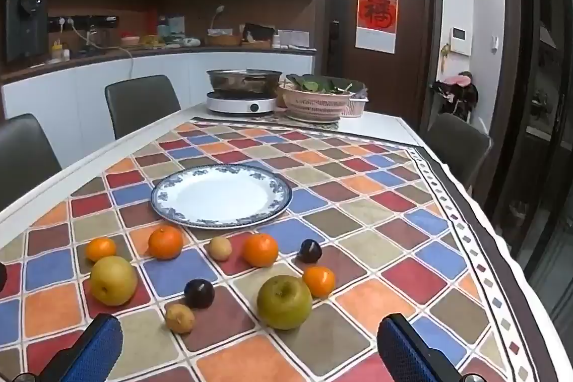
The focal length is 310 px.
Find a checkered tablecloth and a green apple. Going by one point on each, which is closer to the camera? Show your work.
Checkered tablecloth: pixel (286, 380), depth ≈ 22.6 cm
Green apple: pixel (284, 302), depth ≈ 25.0 cm
Depths: 22.6 < 25.0
Closer: checkered tablecloth
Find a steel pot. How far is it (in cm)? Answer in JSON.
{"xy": [243, 90], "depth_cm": 96.0}
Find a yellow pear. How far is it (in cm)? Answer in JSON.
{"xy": [113, 280], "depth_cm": 27.3}
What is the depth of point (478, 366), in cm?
21.8
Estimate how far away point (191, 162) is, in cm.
62.4
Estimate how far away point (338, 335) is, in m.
0.27
